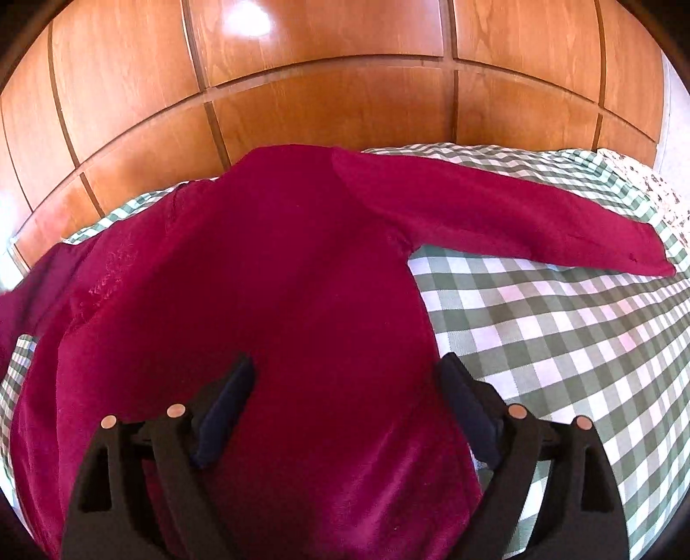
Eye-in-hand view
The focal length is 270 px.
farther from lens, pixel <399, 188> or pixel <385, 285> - pixel <399, 188>
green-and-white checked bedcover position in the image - <539, 327>
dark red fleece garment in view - yes
